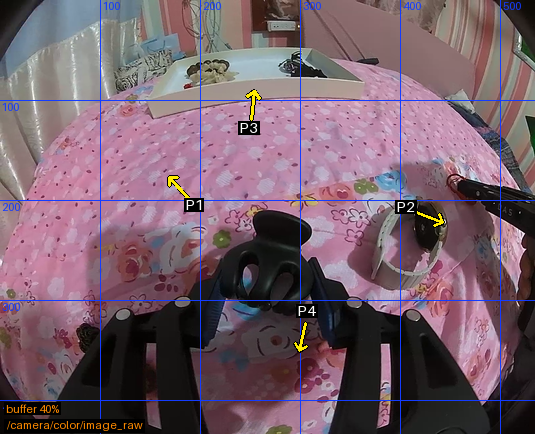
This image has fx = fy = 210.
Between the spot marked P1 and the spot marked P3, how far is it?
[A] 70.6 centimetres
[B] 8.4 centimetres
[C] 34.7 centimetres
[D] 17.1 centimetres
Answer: D
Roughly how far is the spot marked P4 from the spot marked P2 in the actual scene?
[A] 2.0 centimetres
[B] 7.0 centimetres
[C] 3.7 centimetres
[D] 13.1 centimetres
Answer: D
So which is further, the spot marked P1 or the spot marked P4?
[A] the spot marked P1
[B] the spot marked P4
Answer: A
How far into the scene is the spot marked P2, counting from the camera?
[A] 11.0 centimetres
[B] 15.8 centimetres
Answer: A
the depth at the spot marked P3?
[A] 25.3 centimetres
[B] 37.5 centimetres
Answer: A
